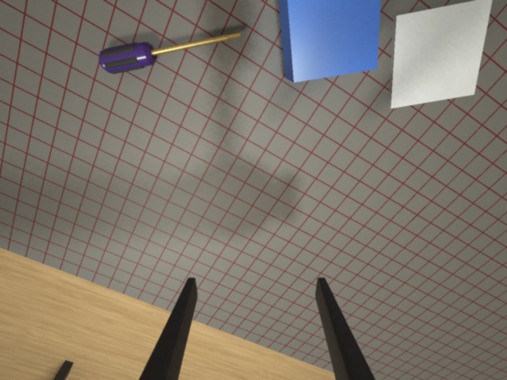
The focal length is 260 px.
Hand cam up/down from the tool axis for the spot at pixel column 93, row 70 - up
wrist-cam TCP alignment to the screwdriver located at column 146, row 53 - left by 8.1 cm / up by 12.1 cm
TCP approach offset of the screwdriver located at column 146, row 53 - 10.8 cm
gripper lateral delta to the tile located at column 437, row 53 - right by 13.9 cm
finger-to-cube located at column 329, row 37 gap - 15.3 cm
axial distance tip to the tile located at column 437, row 53 - 11.8 cm
lateral and vertical TCP move to the spot at pixel column 199, row 305 - left by 7.2 cm / down by 16.4 cm
